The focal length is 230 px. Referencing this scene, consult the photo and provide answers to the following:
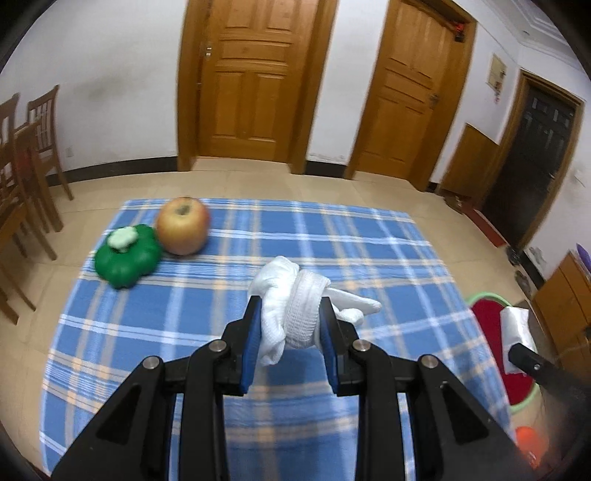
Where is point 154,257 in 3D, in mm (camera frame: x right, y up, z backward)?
(-158, -15, -225)

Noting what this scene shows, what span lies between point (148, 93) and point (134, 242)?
1.557 metres

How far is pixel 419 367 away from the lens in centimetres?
6.0

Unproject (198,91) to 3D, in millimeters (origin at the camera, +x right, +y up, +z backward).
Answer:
(-740, 1194, -1369)

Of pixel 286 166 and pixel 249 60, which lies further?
pixel 286 166

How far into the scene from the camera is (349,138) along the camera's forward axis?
160.3 cm

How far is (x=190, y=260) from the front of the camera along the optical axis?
0.254 meters

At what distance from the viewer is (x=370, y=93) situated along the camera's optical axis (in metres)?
1.354

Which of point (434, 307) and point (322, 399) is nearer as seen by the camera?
point (322, 399)

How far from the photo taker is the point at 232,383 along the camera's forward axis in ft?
0.197

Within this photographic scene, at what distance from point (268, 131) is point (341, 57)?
2.771 feet

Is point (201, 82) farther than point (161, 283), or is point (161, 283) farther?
point (201, 82)

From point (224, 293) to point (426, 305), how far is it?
25.3 cm

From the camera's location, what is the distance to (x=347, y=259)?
29.9 cm

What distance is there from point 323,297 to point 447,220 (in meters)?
2.131

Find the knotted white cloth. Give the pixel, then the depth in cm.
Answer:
[291, 303], 10.9 cm

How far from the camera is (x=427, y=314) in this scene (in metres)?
0.246

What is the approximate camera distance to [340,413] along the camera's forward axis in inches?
6.03
